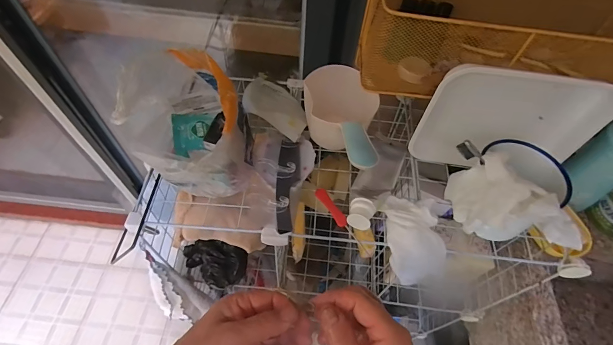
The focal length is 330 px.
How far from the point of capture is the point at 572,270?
1.443 feet

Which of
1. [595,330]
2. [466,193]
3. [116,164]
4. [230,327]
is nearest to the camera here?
[230,327]

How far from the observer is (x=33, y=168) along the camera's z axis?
1.49 metres

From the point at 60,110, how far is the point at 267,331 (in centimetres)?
102.4

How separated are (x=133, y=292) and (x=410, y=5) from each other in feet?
4.49

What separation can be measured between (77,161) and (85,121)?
1.828 feet

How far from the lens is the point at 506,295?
0.60m

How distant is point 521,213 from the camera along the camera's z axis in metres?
0.36

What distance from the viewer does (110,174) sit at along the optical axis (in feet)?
3.84

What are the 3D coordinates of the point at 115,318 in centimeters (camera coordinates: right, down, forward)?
(-72.8, 55.5, 125.2)

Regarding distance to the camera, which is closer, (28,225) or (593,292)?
(593,292)

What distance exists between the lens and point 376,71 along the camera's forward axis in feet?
1.61

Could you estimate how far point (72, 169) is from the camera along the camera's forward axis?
4.871ft

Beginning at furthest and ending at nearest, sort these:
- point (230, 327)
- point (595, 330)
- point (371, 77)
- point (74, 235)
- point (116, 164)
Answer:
point (74, 235)
point (116, 164)
point (595, 330)
point (371, 77)
point (230, 327)

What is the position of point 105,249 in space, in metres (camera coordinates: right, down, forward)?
(-0.819, 0.312, 1.339)

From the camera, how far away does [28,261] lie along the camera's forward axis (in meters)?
1.33

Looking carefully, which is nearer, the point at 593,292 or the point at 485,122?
the point at 485,122

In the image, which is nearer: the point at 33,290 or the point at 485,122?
the point at 485,122

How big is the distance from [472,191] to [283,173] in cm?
24.8

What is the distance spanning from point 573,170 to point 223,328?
0.63 m

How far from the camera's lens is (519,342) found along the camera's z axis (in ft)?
1.86

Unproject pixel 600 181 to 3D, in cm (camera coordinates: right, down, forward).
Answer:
(50.7, 1.5, 56.7)

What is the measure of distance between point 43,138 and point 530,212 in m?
1.85
